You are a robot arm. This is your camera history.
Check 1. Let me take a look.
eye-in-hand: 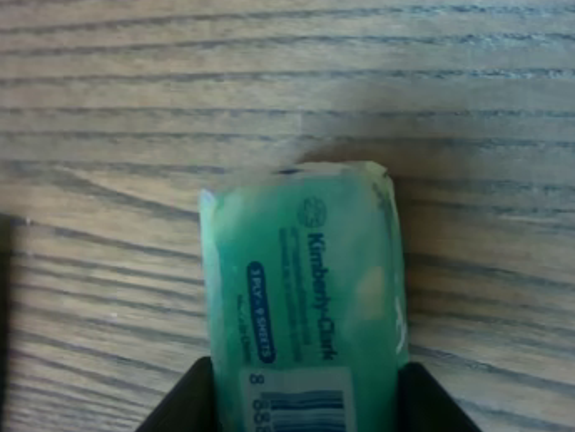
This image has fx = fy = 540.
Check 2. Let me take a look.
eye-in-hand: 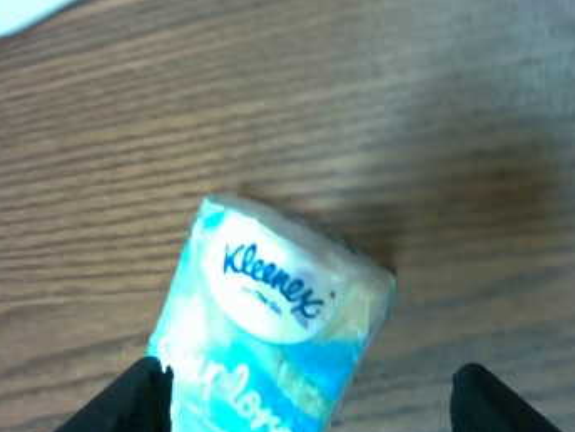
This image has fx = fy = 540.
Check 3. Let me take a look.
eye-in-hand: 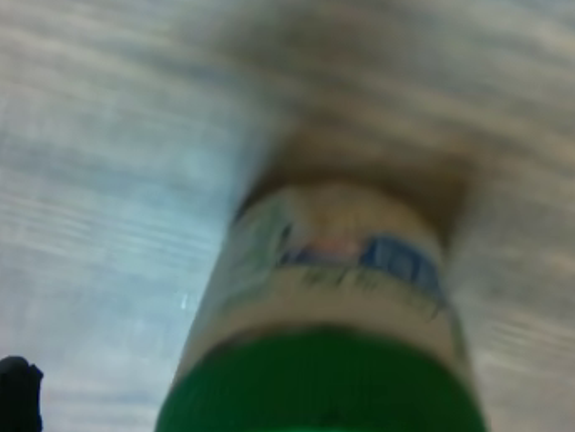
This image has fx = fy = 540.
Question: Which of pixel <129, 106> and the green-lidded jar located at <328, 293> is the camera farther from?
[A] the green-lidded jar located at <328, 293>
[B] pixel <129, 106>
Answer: B

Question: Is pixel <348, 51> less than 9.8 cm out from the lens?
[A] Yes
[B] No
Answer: B

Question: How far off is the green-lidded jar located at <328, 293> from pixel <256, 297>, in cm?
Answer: 1.5 cm

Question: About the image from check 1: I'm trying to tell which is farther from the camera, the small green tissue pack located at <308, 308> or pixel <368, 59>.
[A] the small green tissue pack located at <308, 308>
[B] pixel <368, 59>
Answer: B

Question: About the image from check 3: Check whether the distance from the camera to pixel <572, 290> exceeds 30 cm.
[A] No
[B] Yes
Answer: A

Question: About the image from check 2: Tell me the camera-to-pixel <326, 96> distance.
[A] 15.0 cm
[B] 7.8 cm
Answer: A

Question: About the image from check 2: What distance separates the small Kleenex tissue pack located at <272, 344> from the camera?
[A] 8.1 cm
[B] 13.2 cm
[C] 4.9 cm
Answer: B

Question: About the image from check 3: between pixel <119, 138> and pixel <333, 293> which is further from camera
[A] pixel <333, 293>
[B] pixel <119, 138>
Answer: B

